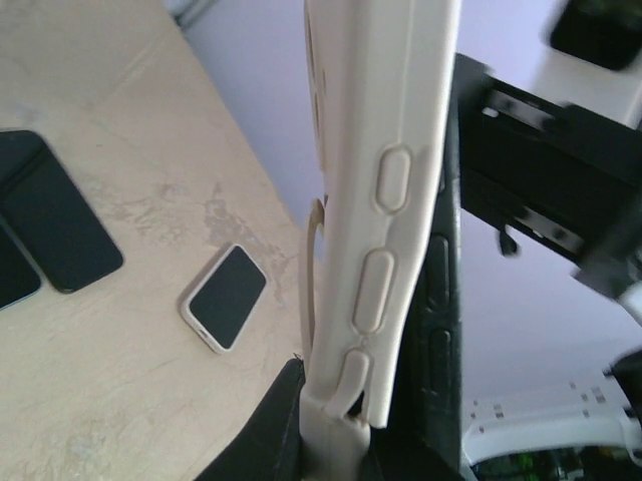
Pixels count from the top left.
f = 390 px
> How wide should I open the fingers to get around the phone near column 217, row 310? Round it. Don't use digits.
Seven centimetres.
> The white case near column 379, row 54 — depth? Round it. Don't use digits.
Four centimetres.
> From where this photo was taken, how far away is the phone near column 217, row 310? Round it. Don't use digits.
Forty-four centimetres.
